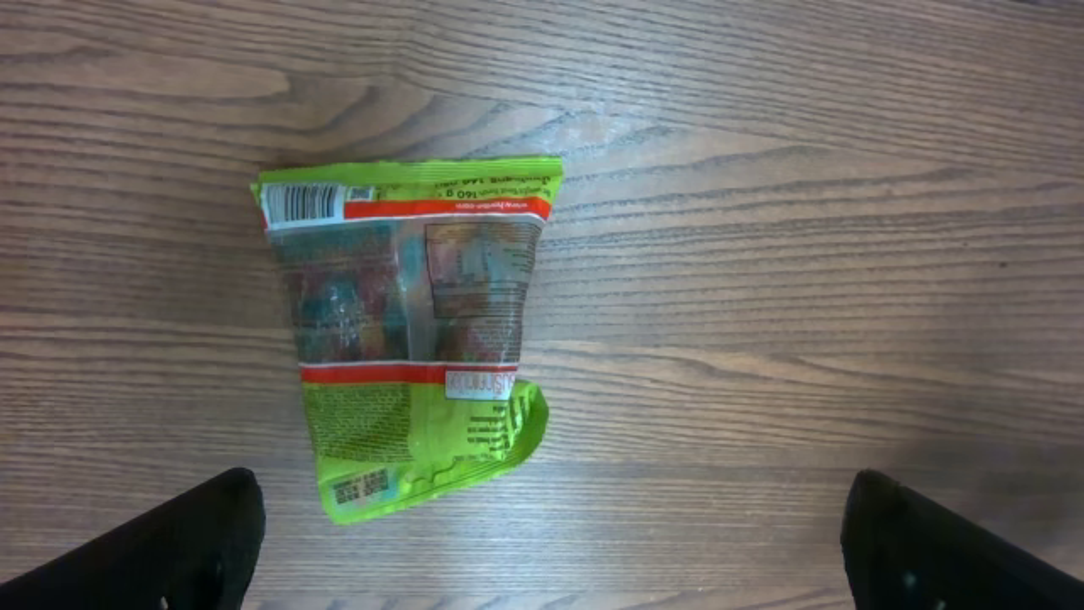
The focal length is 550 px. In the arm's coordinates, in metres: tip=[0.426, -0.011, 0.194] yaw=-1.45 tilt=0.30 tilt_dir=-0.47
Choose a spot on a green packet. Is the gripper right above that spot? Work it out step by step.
Green packet: at (403, 238)
Spot straight below the gripper: (483, 313)
Gap right in the image ≈ -0.033 m
Gap up in the image ≈ 0.031 m
Image right, in the arm's axes = (cos(yaw), sin(yaw)) = (cos(-1.45), sin(-1.45)) = (0.121, -0.993)
Image up, in the arm's axes = (-sin(yaw), cos(yaw)) = (0.993, 0.121)
Move = gap right · image right + gap up · image up = -0.033 · (0.121, -0.993) + 0.031 · (0.993, 0.121) = (0.027, 0.037) m
Target = tip + move = (0.426, -0.011) + (0.027, 0.037) = (0.453, 0.026) m
Distance to move = √(0.027² + 0.037²) = 0.046 m
Lined up (within 0.02 m)? 0.046 ≥ 0.02, so no
